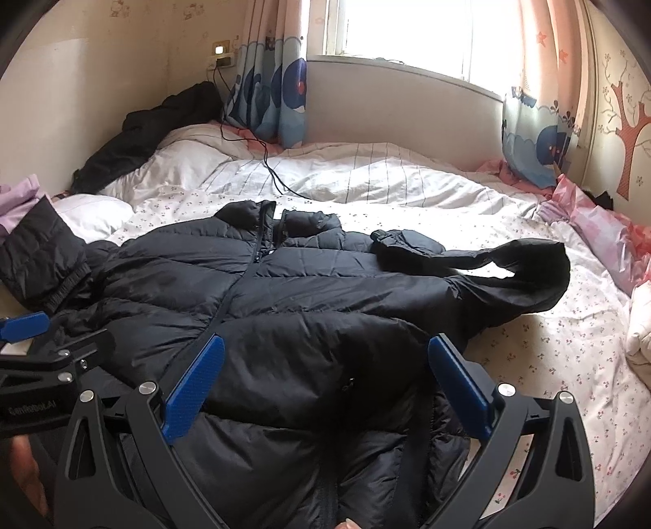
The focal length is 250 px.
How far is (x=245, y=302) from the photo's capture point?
0.274m

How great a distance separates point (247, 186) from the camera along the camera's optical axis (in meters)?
0.667

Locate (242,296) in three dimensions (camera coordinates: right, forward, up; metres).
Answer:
(-0.096, 0.287, -0.038)

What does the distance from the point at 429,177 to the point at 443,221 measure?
0.215 m

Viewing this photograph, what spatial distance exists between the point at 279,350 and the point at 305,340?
2.2 centimetres

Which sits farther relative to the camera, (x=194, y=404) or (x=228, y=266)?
(x=228, y=266)

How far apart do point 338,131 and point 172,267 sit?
34.83 inches

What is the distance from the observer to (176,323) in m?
0.230

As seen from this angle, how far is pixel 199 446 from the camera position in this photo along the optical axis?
11.9cm

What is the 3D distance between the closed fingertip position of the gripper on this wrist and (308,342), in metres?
0.070

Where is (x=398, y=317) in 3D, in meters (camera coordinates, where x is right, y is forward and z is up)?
(0.068, 0.218, -0.048)

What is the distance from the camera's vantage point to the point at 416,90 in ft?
2.661

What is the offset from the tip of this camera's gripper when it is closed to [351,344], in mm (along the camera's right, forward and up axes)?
(21, 63, -27)

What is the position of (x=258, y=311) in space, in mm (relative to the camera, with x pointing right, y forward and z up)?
(-66, 246, -48)

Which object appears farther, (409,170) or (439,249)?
(409,170)

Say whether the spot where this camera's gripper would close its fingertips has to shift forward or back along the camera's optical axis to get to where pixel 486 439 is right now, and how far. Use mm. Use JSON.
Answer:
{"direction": "back", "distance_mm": 81}

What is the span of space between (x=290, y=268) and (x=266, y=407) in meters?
0.227

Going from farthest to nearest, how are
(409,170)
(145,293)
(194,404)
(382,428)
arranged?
(409,170) → (145,293) → (382,428) → (194,404)

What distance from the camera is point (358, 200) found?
66.1 cm

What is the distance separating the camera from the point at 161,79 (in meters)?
0.761

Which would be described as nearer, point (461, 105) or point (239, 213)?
point (239, 213)

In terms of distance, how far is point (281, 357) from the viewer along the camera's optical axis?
7.33 inches

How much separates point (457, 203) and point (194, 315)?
0.724m

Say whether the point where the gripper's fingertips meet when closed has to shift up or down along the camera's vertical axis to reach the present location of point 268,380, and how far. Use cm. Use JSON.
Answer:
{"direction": "down", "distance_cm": 5.0}

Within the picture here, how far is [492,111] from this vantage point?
788mm

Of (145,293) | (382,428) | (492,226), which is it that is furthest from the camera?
(492,226)

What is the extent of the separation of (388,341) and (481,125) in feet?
3.784
